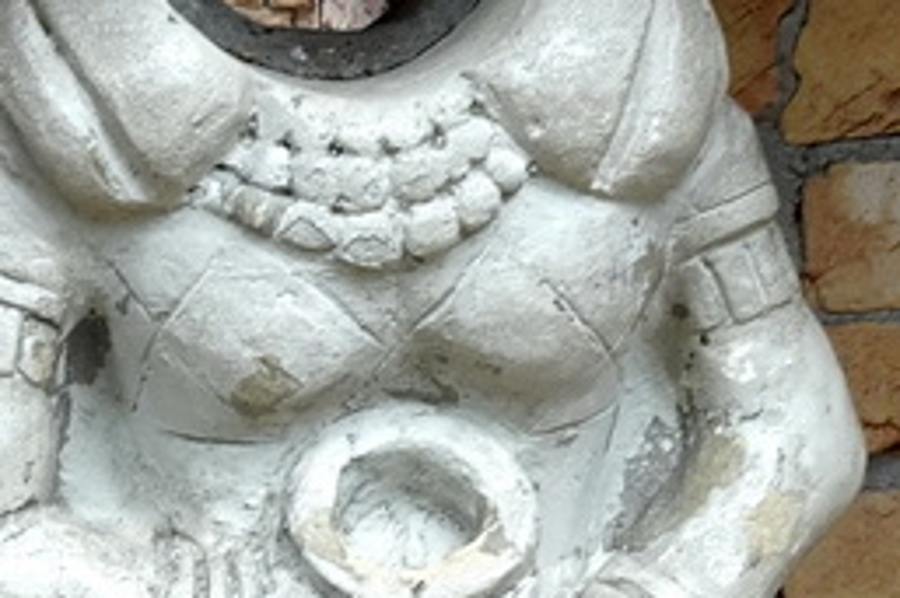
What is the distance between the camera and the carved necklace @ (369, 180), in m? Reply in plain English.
The distance between the lens and the carved necklace @ (369, 180) is 1.78m.
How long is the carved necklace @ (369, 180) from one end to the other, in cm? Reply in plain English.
In real life, the carved necklace @ (369, 180) is about 17cm long.
